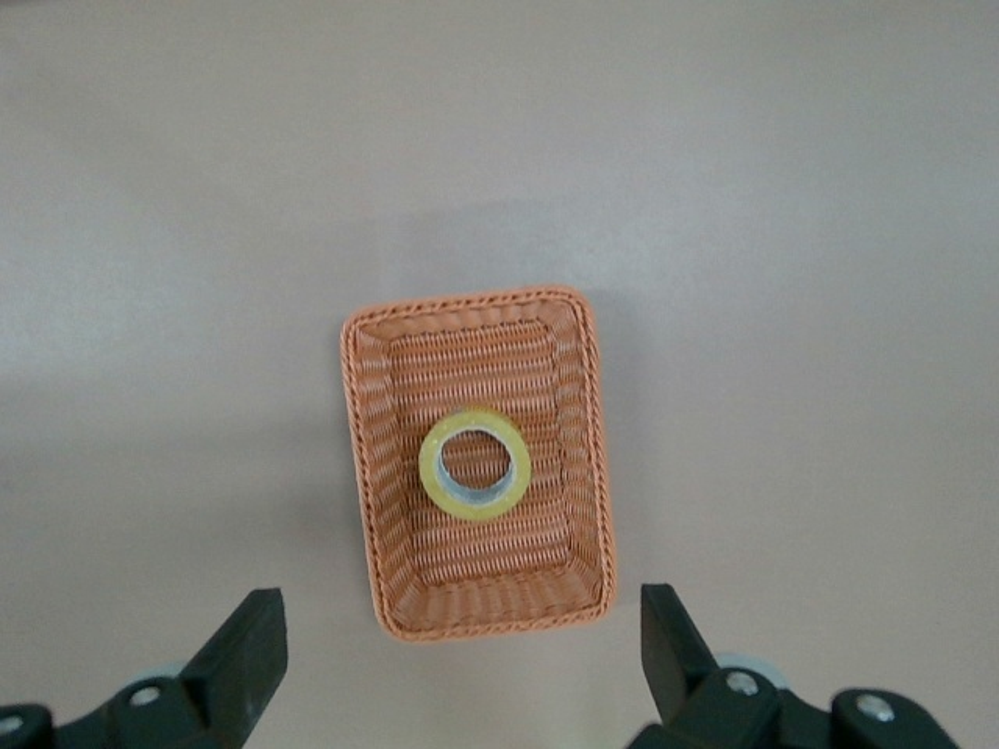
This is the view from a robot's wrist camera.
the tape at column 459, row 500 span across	0.110 meters
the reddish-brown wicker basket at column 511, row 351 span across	0.242 meters
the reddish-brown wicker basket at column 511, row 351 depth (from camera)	0.639 meters
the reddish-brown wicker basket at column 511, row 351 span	0.340 meters
